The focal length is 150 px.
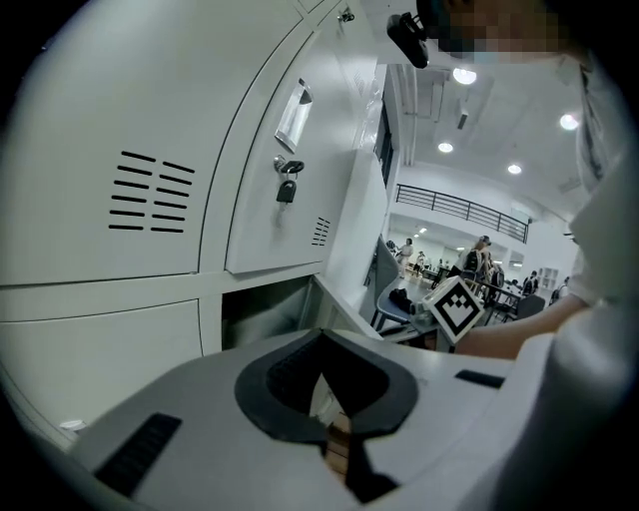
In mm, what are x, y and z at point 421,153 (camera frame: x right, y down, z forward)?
(4201, -4173, 4792)

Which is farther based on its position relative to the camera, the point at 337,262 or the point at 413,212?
the point at 413,212

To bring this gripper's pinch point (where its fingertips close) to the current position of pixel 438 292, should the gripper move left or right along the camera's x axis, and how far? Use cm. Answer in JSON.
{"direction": "right", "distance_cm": 15.2}

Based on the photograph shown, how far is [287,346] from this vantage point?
0.076 metres

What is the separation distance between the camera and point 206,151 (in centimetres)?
10.4

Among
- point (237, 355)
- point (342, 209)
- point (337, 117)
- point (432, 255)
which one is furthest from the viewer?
point (432, 255)

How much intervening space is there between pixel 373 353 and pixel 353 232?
356 millimetres

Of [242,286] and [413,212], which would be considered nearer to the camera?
[242,286]

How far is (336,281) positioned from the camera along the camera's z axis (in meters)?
0.437

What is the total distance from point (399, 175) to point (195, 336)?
290.09 inches

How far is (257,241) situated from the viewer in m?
0.179

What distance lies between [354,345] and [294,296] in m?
0.415

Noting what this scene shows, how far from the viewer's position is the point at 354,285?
652 mm

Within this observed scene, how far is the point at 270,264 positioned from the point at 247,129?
0.175 meters

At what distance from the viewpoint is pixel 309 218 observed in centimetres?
26.8

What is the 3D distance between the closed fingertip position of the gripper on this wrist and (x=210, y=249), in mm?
142

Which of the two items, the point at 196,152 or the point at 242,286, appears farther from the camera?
the point at 242,286

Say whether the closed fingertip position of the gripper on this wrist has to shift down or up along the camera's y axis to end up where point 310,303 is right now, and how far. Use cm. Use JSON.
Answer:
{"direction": "down", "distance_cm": 8.3}

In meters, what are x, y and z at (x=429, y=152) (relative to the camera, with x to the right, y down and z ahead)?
(4.411, -4.105, 4.534)

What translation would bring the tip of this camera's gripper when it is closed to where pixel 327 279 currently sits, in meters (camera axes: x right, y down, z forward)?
(0.017, 0.020, 0.320)

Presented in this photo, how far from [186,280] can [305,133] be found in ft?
0.804

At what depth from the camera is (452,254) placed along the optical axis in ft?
16.011

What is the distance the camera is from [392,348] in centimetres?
7.0

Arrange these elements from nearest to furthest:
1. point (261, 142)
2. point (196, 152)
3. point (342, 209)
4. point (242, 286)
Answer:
1. point (196, 152)
2. point (261, 142)
3. point (242, 286)
4. point (342, 209)

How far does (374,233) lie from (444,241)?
655.2 centimetres

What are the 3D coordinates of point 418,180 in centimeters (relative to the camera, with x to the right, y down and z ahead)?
(414.6, -311.4, 525.3)

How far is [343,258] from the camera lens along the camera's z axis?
0.418 metres
